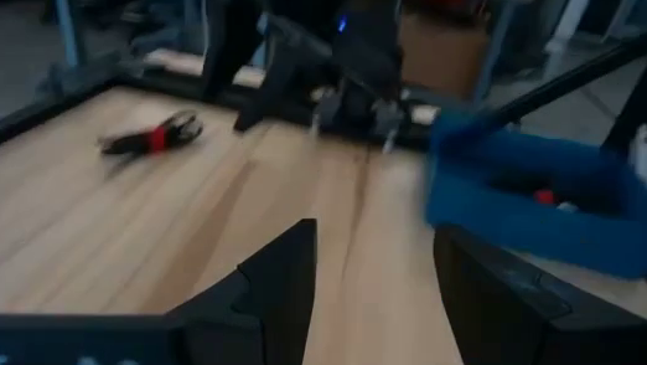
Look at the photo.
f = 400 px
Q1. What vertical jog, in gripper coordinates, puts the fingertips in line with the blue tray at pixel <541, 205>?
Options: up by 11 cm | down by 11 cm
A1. down by 11 cm

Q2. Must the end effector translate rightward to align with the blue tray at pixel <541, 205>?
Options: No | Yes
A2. Yes

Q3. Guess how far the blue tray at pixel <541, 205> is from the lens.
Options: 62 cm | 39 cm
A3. 39 cm

